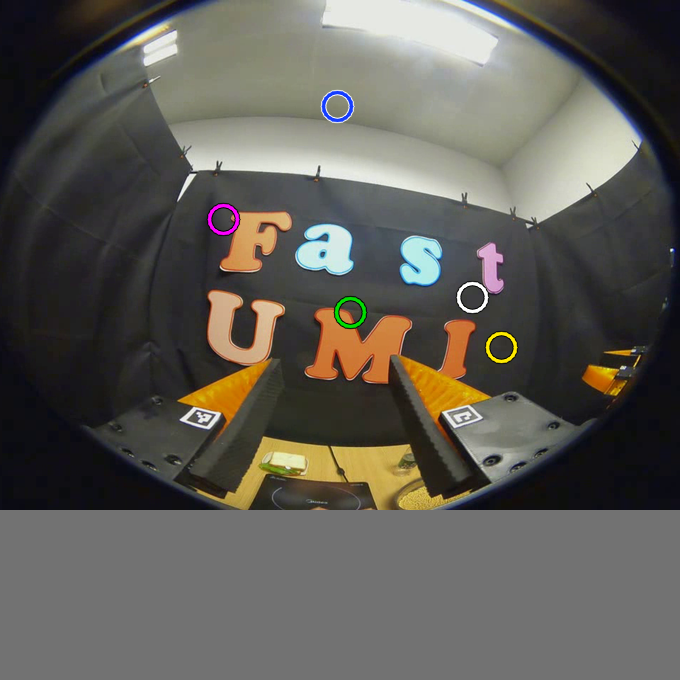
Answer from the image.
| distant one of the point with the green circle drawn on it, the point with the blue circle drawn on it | the point with the blue circle drawn on it |
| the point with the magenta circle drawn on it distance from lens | 85.8cm |
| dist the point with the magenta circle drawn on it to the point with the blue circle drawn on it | 195.4cm |
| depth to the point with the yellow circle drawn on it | 68.3cm |
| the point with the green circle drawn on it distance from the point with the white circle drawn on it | 47.6cm |
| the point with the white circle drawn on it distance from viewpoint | 74.4cm |
